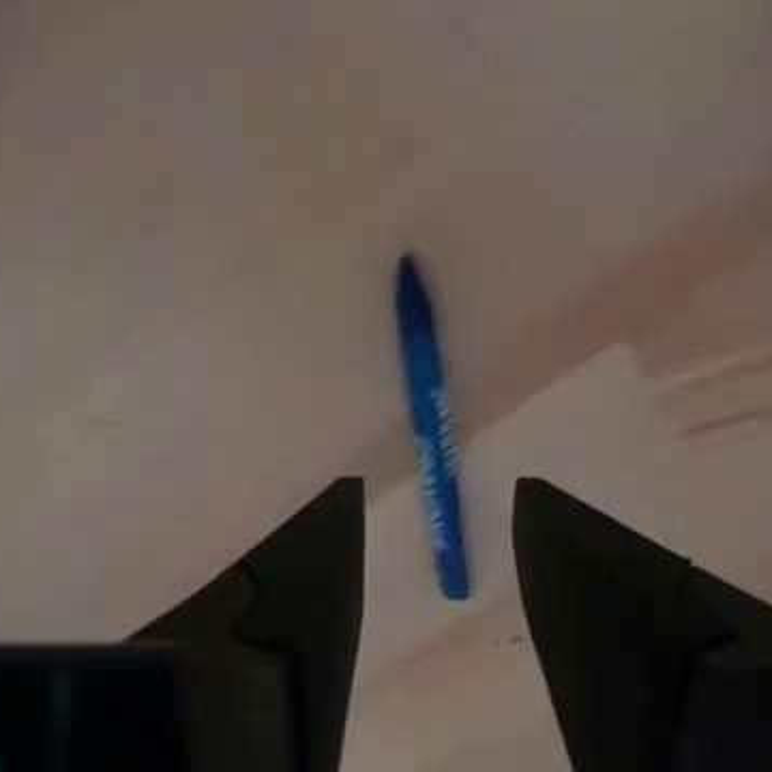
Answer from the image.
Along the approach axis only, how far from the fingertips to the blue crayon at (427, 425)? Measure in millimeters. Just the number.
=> 45
